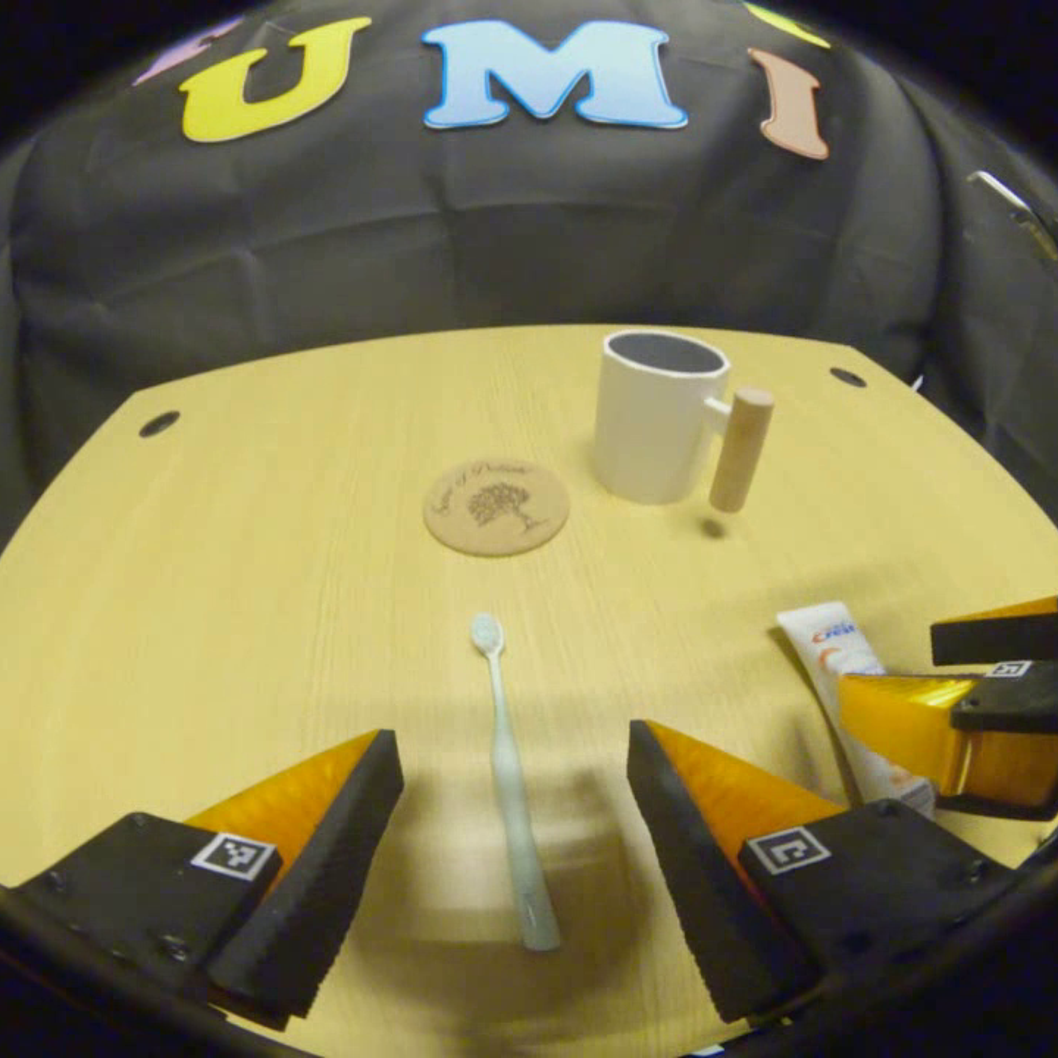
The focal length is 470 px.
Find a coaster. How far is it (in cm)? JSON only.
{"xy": [495, 504], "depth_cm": 31.3}
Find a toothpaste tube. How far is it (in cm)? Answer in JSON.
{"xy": [823, 634], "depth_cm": 20.6}
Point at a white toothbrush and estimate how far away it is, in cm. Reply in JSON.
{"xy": [490, 637], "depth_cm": 23.5}
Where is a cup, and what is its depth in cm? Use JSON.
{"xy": [639, 369], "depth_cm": 25.1}
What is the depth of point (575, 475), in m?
0.339
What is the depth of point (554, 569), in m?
0.275
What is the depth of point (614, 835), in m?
0.162
